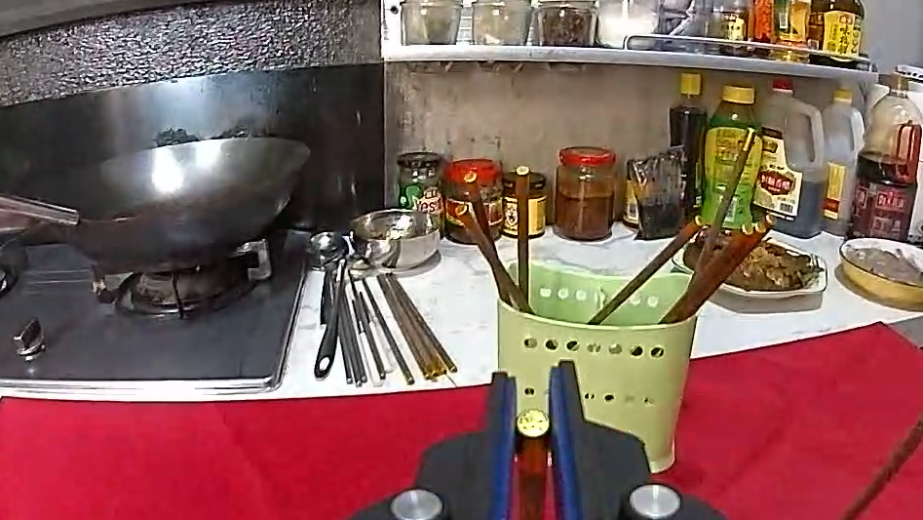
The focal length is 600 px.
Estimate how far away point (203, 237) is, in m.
0.556
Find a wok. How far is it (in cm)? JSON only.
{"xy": [172, 192], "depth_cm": 73.9}
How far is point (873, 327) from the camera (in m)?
0.637
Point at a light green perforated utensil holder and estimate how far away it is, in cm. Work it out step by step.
Location: (632, 364)
Edges: (498, 345), (685, 375)
Size in the image = sqrt((685 - 498)^2 + (375 - 345)^2) = 189 px
True size: about 13.2 cm
Depth = focal length * true size / size in the image = 600 * 13.2 / 189 = 41.9 cm
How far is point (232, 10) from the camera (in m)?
0.750
